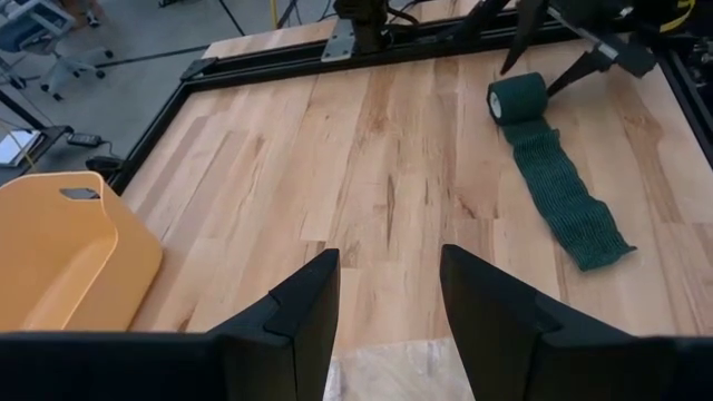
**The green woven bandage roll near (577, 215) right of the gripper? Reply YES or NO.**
YES

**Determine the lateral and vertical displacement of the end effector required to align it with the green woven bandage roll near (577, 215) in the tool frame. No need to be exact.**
It's 19 cm right and 7 cm down in the gripper's frame.

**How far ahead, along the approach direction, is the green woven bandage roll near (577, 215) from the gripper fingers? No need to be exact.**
Estimated 21 cm.

